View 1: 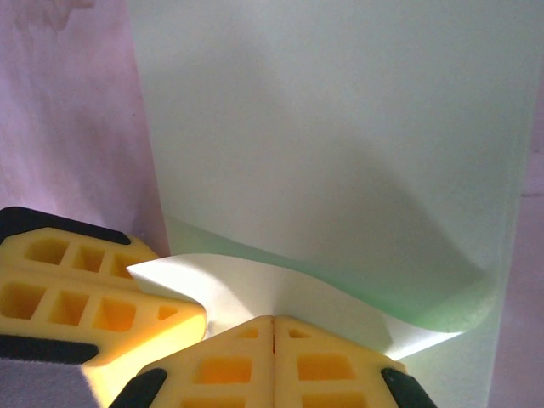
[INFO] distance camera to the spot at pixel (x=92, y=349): 83 mm
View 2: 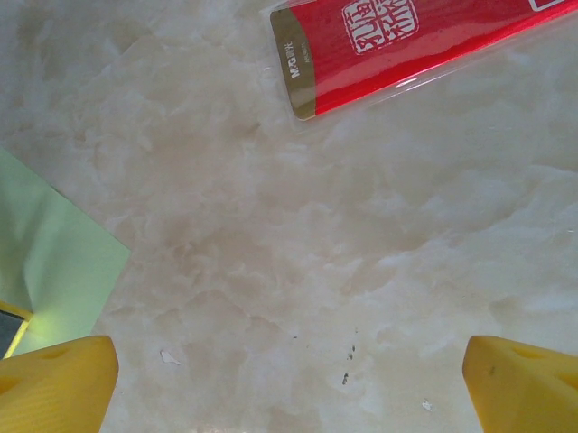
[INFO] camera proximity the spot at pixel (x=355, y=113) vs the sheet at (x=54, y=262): The spot at pixel (x=355, y=113)
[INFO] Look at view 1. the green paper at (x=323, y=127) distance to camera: 71 mm
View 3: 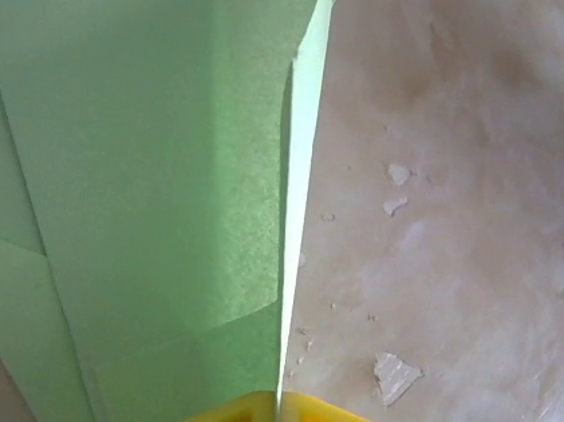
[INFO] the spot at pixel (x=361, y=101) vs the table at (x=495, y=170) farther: The table at (x=495, y=170)
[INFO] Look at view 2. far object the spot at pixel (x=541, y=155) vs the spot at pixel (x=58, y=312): The spot at pixel (x=58, y=312)
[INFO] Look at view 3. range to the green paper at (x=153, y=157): 113 mm
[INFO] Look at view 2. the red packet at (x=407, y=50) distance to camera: 187 mm
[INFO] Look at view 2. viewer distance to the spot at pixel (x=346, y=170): 198 mm
